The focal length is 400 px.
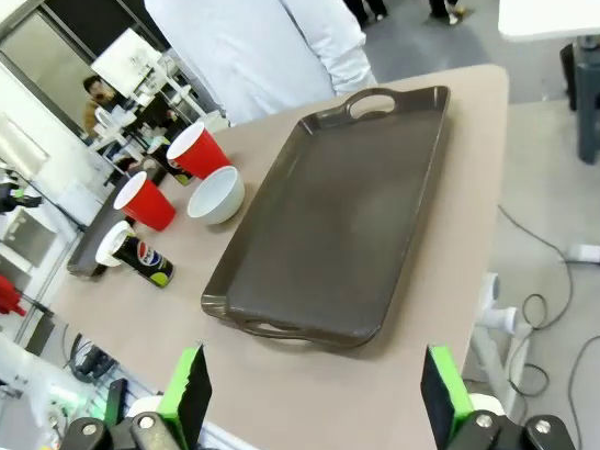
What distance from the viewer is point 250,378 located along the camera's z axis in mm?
437

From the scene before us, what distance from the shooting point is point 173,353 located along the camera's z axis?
54.9cm

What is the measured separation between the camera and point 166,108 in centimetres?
315.2

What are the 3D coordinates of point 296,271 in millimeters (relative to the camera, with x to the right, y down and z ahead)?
(-4, 59, 499)

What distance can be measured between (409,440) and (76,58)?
467.6cm

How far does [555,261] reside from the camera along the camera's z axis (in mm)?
1119

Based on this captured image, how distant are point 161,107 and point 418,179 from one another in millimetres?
3096

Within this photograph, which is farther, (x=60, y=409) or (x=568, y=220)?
(x=568, y=220)

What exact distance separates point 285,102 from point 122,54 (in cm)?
272.3

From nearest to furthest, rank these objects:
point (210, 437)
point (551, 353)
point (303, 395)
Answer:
point (303, 395)
point (210, 437)
point (551, 353)

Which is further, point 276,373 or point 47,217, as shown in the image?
point 47,217

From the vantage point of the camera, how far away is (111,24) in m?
3.827

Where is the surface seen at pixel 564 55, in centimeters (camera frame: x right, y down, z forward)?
(109.3, -72.3, 130.0)

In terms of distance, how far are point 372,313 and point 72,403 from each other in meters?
0.885

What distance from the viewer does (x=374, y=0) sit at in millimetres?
3022

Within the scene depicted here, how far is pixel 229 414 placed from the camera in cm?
42.2

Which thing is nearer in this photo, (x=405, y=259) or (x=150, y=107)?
(x=405, y=259)

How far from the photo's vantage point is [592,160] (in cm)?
123.6

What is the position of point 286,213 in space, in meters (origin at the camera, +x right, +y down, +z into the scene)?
(-0.019, -0.017, 0.584)

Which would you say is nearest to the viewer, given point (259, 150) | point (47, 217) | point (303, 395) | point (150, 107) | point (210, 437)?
point (303, 395)

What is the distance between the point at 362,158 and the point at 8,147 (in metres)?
4.066

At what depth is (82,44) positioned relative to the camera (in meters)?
3.631

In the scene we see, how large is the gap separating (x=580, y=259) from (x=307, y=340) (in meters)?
1.104
